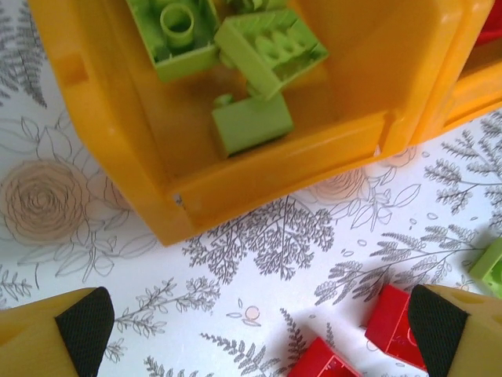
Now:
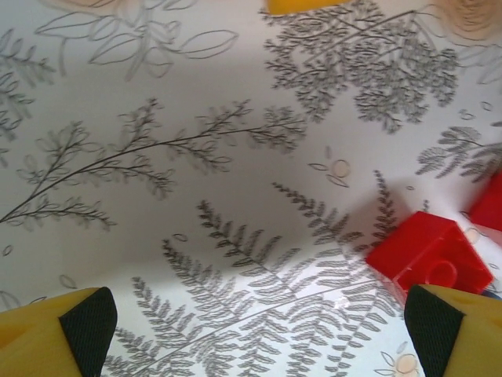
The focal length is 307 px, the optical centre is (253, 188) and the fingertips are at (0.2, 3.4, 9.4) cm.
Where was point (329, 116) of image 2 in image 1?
[236, 277]
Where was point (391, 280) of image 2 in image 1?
out of view
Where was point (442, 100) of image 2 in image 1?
[325, 246]
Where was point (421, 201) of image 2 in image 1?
[324, 324]
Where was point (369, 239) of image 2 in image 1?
[286, 362]
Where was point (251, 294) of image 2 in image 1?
out of view
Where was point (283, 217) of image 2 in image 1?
[212, 358]
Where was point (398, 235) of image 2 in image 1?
[305, 358]
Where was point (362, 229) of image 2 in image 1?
[279, 356]
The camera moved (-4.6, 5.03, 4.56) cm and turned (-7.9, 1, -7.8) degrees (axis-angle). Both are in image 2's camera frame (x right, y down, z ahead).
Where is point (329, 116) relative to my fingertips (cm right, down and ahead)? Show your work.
Match in image 1: (236, 277)
Lens distortion: small
Corrected for the turn = (236, 277) rotated by (7.9, -1, 7.8) degrees = (222, 229)
Shift in y = 229 - 116 = 113 px
Pixels from centre = 229 - 188 = 41 px
Depth = (focal length * move down - pixels from centre * move ahead) / shift = (307 * 5.03 - 41 * 4.56) / 113 = (1544.21 - 186.96) / 113 = 1357.25 / 113 = 12.0 cm
Right of the camera = (x - centre x) * depth / focal length = (329 - 253) * 12.0 / 307 = 3.0 cm
Down from the camera = (y - centre y) * depth / focal length = (116 - 188) * 12.0 / 307 = -2.8 cm
Offset = (right, down, depth) - fingertips = (3.0, -2.8, 12.0) - (0.2, 3.4, 9.4) = (2.8, -6.2, 2.6) cm
If I closed now, would that point be between the fingertips? no
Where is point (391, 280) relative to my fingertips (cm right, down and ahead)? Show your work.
Match in image 1: out of view, so can't triangulate
Depth by eye ≈ 10.8 cm
Right of the camera = (x - centre x) * depth / focal length = (391 - 253) * 10.8 / 307 = 4.9 cm
Down from the camera = (y - centre y) * depth / focal length = (280 - 188) * 10.8 / 307 = 3.2 cm
Offset = (right, down, depth) - fingertips = (4.9, 3.2, 10.8) - (0.2, 3.4, 9.4) = (4.7, -0.2, 1.4) cm
If I closed now, would that point be between the fingertips? maybe
